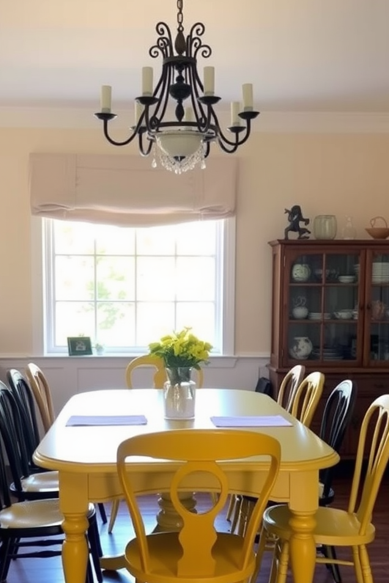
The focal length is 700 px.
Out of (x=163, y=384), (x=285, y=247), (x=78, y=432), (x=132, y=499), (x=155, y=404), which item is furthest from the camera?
(x=285, y=247)

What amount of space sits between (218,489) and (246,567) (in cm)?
27

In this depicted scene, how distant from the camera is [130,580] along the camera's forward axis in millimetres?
3088

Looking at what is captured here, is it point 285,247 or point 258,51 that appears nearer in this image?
point 258,51

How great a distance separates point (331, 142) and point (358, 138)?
0.20 meters

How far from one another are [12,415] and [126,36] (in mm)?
1935

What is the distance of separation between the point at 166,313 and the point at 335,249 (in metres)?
1.31

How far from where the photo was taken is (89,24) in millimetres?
3417

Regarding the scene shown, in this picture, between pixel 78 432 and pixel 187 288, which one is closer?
pixel 78 432

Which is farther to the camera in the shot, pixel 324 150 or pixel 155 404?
pixel 324 150

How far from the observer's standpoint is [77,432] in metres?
2.73

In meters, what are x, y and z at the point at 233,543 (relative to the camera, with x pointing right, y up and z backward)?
(0.14, -0.88, -2.39)

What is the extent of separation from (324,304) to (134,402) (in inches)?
80.3

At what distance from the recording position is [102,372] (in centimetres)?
509

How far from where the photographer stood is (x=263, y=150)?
17.1ft

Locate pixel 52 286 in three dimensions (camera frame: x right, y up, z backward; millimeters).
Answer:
(-1038, 36, -5159)

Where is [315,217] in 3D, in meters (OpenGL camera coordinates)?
(0.86, 0.52, -5.10)

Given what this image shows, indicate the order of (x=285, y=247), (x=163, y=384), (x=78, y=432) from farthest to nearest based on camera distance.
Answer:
(x=285, y=247), (x=163, y=384), (x=78, y=432)

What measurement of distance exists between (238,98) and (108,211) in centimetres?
118

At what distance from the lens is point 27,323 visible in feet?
16.6

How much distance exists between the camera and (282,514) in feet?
8.90

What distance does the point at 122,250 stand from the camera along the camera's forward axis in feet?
17.1

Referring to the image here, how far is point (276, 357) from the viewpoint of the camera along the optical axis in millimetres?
4973
